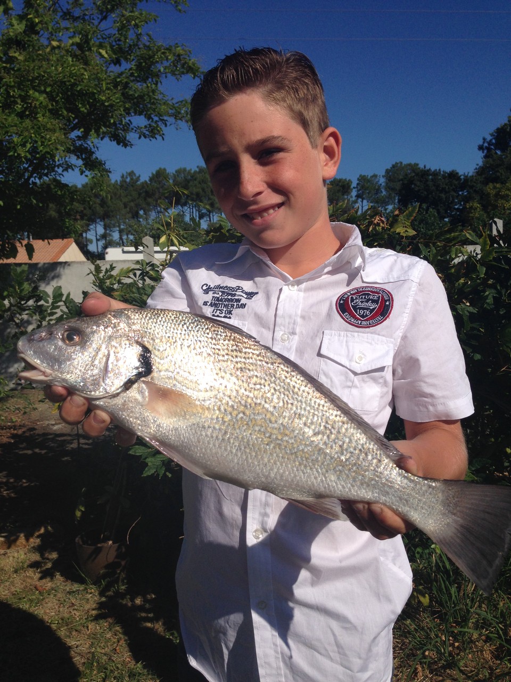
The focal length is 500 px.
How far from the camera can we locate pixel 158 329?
1809mm

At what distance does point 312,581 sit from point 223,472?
19.2 inches

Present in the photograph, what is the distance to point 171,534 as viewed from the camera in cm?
443

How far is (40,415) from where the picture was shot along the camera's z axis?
877 centimetres

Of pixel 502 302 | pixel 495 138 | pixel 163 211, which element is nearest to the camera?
pixel 502 302

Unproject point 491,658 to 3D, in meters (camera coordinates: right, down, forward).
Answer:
(1.50, 2.02, 3.21)

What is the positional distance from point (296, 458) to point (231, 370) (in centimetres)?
37

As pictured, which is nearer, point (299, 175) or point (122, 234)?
point (299, 175)

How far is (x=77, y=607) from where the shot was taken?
13.5ft

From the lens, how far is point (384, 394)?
1.87 m

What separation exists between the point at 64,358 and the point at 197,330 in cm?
51

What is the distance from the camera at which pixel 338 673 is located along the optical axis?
1.74 meters

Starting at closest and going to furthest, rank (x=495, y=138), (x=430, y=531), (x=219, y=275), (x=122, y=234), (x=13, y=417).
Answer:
(x=430, y=531) < (x=219, y=275) < (x=13, y=417) < (x=495, y=138) < (x=122, y=234)

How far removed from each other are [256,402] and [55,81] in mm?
7456

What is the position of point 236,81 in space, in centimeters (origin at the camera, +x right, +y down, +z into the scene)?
(-7, -94, 182)

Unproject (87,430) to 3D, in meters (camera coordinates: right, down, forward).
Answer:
(-0.60, 0.32, 1.80)

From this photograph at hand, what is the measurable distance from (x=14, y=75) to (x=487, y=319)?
22.6ft

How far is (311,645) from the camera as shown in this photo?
5.74 ft

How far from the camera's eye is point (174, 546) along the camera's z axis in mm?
4426

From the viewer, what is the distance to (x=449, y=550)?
161 cm

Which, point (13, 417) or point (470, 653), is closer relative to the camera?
point (470, 653)

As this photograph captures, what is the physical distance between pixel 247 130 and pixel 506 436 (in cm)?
258
